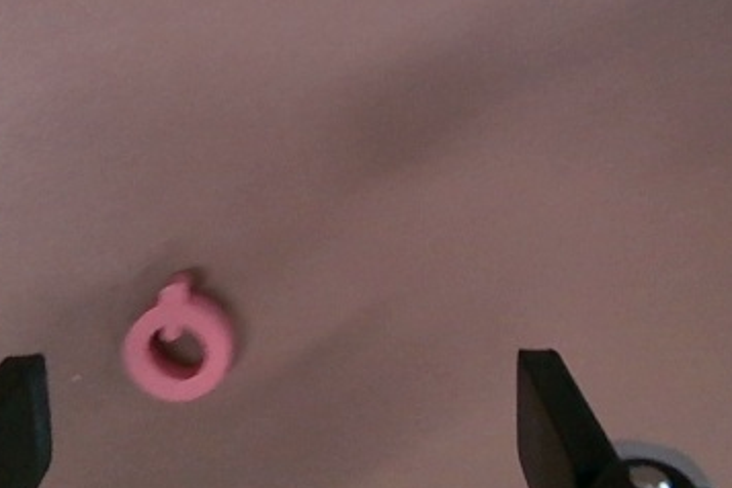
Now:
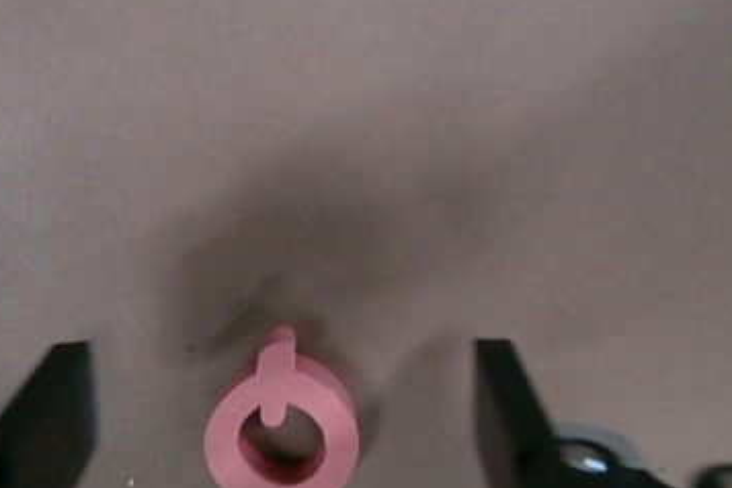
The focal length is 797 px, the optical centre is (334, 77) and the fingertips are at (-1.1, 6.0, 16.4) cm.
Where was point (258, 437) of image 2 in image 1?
[161, 347]
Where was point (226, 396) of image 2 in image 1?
[138, 320]
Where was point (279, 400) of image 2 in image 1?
[176, 323]
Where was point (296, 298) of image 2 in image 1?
[189, 253]
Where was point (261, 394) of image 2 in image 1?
[163, 319]
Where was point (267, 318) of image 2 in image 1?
[168, 268]
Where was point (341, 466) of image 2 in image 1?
[221, 365]
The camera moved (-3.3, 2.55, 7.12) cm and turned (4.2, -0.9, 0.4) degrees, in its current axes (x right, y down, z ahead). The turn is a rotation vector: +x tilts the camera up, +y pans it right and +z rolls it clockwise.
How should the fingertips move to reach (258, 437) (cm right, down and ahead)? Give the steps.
Same point in image 1: (161, 347)
Lens distortion: small
With the camera's turn undone = (161, 347) rotated by (-4.2, 0.9, -0.4) degrees = (172, 414)
Shift in x = 172 − 258 = -86 px
Pixels from centre = 172 − 334 = -162 px
Depth = (focal length × move right − pixels from centre × move ahead) / shift = (797 × (-3.3) − (-162) × 7.12) / (-86) = (-2630.1 − (-1153.44)) / (-86) = -1476.66 / (-86) = 17.2 cm
Right of the camera = (x − centre x) × depth / focal length = (258 − 334) × 17.2 / 797 = -1.6 cm
Down from the camera = (y − centre y) × depth / focal length = (437 − 77) × 17.2 / 797 = 7.8 cm
From the fingertips = (right, down, depth) − fingertips = (-1.6, 7.8, 17.2) − (-1.1, 6.0, 16.4) = (-0.5, 1.8, 0.8) cm
Between the fingers? no
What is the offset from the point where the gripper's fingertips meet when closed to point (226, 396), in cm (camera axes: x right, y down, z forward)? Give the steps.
Same point in image 1: (138, 320)
Lens distortion: small
With the camera's turn undone = (138, 320) rotated by (-4.2, 0.9, -0.4) degrees = (148, 386)
Shift in x = 148 − 226 = -78 px
Pixels from centre = 148 − 334 = -186 px
Depth = (focal length × move right − pixels from centre × move ahead) / shift = (797 × (-3.3) − (-186) × 7.12) / (-78) = (-2630.1 − (-1324.32)) / (-78) = -1305.78 / (-78) = 16.7 cm
Right of the camera = (x − centre x) × depth / focal length = (226 − 334) × 16.7 / 797 = -2.3 cm
Down from the camera = (y − centre y) × depth / focal length = (396 − 77) × 16.7 / 797 = 6.7 cm
From the fingertips = (right, down, depth) − fingertips = (-2.3, 6.7, 16.7) − (-1.1, 6.0, 16.4) = (-1.2, 0.7, 0.3) cm
Between the fingers? yes
